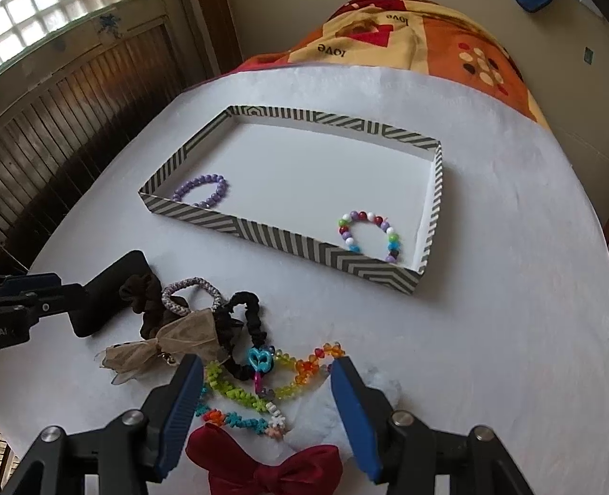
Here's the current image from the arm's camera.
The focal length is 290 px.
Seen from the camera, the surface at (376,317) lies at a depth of 24.0cm.
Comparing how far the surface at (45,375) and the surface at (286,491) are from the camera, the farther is the surface at (45,375).
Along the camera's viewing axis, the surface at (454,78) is 40.1cm out.
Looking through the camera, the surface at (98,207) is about 35.7cm away.
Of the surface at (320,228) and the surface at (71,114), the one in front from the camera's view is the surface at (320,228).
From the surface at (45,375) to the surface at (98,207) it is 25.8cm.
